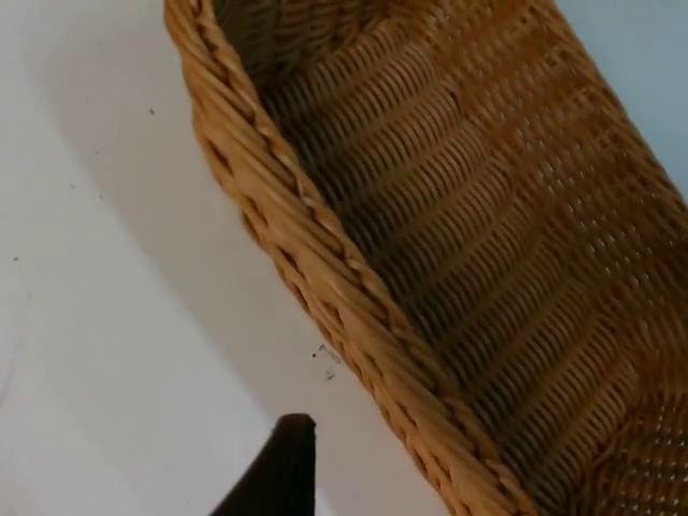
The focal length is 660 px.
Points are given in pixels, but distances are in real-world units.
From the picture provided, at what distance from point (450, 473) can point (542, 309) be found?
140 mm

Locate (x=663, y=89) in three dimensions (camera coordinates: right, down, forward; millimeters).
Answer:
(229, -131, 482)

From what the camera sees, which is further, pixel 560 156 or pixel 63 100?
pixel 560 156

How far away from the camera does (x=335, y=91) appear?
0.302 metres

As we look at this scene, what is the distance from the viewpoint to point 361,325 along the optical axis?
0.661 ft

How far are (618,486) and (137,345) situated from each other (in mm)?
214

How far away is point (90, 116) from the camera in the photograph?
25.5 cm

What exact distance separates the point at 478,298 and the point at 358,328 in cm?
11.9

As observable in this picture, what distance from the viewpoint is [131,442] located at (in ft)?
0.734

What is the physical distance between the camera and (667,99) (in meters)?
0.479

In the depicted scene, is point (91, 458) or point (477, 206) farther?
point (477, 206)

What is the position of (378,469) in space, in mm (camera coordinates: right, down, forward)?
(12, 80, 267)

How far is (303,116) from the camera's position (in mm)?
290

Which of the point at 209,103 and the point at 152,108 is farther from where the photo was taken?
the point at 152,108

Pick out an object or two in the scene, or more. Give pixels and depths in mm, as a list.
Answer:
- basket [324,270]: 202 mm

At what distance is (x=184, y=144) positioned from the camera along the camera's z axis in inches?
10.68

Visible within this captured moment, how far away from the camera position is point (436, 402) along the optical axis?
202 millimetres

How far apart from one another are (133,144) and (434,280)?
0.458ft
